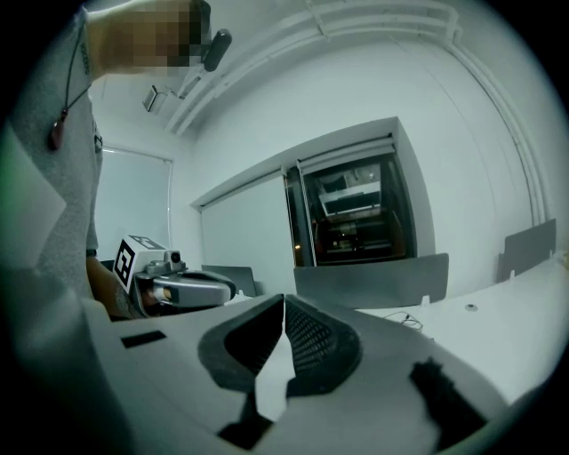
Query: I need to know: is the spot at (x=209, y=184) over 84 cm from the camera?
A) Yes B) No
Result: A)
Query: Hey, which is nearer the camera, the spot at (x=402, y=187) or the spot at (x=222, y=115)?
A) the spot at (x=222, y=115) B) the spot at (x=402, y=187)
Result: B)
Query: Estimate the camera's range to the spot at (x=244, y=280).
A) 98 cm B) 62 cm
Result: A)
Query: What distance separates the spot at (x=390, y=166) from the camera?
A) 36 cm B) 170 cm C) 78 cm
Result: C)
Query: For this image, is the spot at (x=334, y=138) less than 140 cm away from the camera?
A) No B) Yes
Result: B)
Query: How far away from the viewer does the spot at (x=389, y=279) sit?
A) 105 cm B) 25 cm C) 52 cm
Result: C)
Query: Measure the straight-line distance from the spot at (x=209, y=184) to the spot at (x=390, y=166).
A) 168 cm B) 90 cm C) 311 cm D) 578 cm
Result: A)
